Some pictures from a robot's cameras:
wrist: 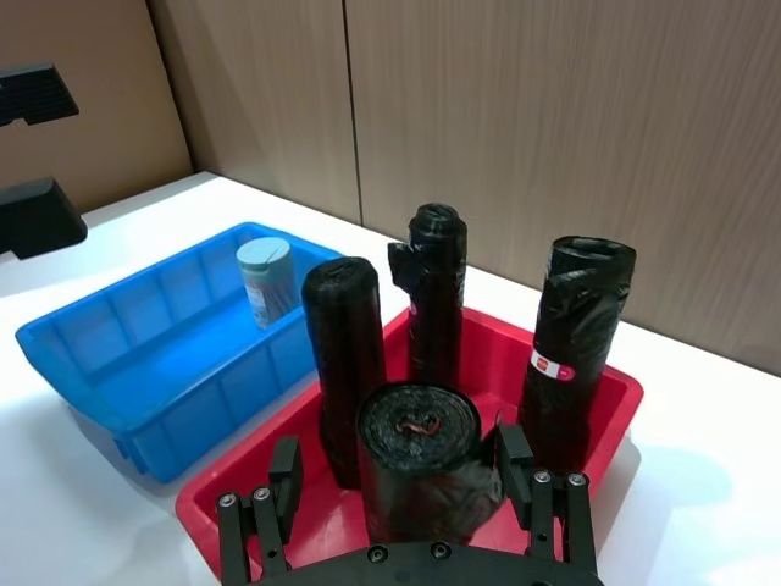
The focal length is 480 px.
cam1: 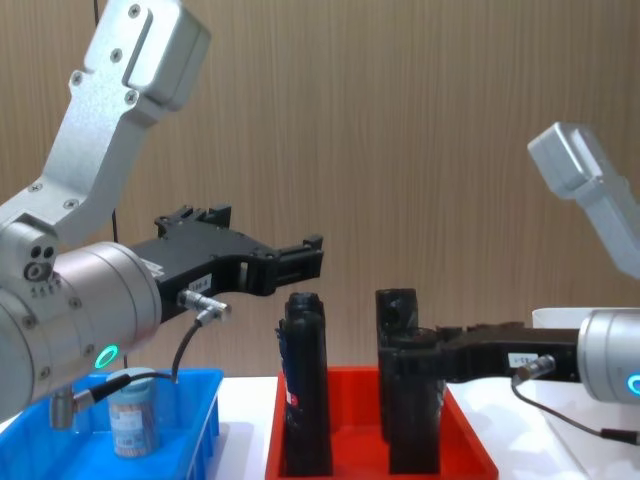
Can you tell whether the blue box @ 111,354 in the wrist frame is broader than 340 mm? no
